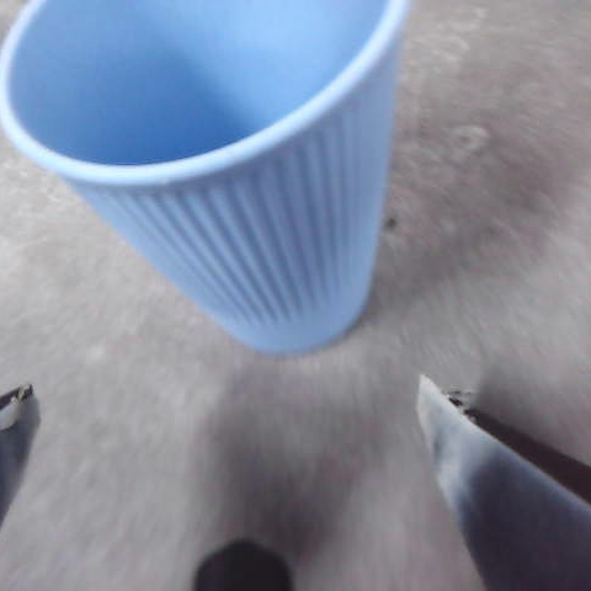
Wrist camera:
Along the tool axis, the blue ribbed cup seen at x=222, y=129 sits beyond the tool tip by 6.4 cm.
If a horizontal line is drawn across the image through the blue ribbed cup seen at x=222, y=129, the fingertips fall below it.
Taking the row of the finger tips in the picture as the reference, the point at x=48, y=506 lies below it.
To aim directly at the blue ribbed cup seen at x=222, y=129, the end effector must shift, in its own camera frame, up.
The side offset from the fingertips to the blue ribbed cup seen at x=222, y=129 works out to 0.3 cm to the left.
